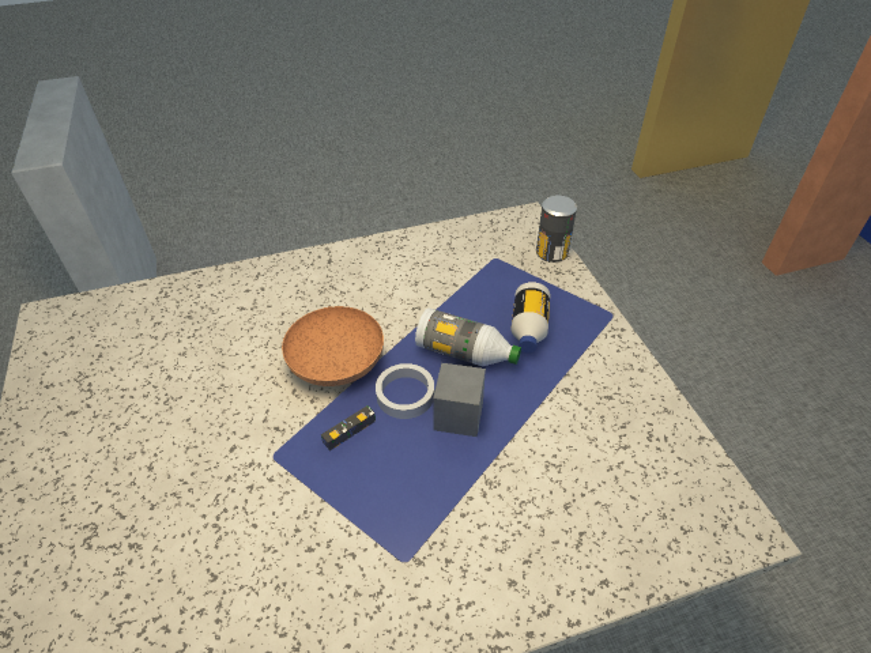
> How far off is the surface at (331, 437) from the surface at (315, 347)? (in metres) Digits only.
0.21
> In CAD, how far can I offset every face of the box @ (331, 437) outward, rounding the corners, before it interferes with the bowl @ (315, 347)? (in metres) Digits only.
0.05
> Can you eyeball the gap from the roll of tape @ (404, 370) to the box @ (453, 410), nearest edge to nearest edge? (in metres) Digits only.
0.01
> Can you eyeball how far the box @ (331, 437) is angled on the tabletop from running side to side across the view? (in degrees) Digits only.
39
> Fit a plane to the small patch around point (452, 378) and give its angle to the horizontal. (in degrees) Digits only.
0
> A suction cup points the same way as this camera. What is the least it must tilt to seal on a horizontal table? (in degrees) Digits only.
44
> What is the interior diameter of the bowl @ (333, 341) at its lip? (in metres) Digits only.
0.17
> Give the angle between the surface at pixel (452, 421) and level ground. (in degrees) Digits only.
90
